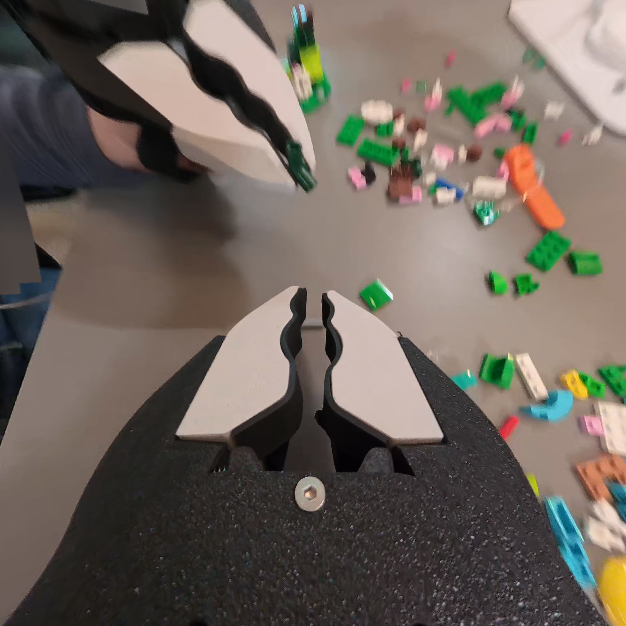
how far the small green model at pixel (309, 71) from pixel (41, 35)
In cm, please. Tell me briefly.
=> Around 19.2 cm, point to point.
From the camera, how far is the small green model at pixel (309, 71)? In cm, please. Answer in a sentence.
=> The small green model at pixel (309, 71) sits about 23.1 cm away.
I need to know which is nearer the camera, pixel (445, 360) or pixel (356, 534). Answer in a sentence.
=> The nearer one is pixel (356, 534).
Pixel (85, 320) — depth? In cm, please. Answer in a sentence.
=> The camera is 17.7 cm from pixel (85, 320).
